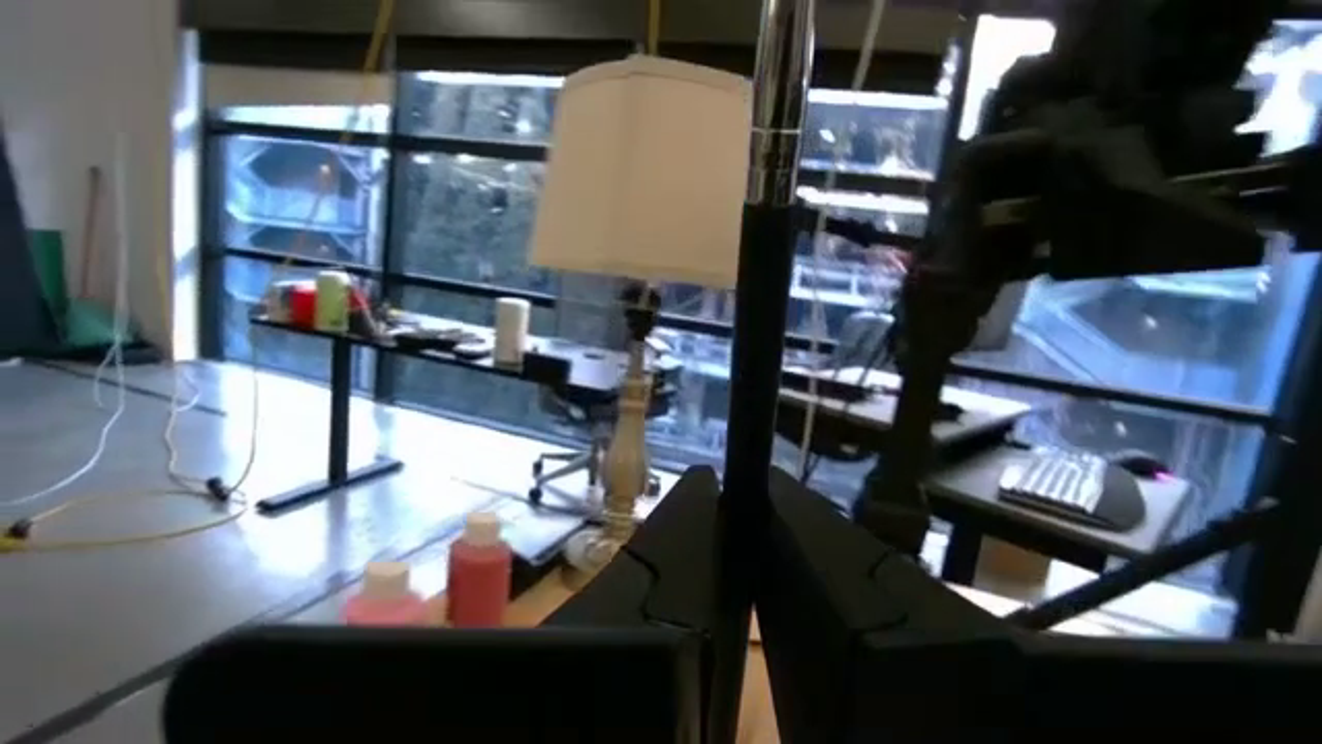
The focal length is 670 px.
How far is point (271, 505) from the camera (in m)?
2.76
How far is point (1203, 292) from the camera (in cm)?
298.8
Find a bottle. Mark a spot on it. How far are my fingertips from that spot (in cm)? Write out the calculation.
Where the fingertips would meet: pixel (729, 496), depth: about 11.0 cm
Bottle: pixel (480, 550), depth: about 53.1 cm
Ahead = object depth - fingertip depth = 53.1 - 11.0 = 42.1 cm
Right of the fingertips: about -15.9 cm
Down from the fingertips: about 11.7 cm
Total distance = sqrt(ahead^2 + right^2 + down^2) = sqrt(42.1^2 + (-15.9)^2 + 11.7^2) = 46.5 cm
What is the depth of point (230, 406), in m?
3.82
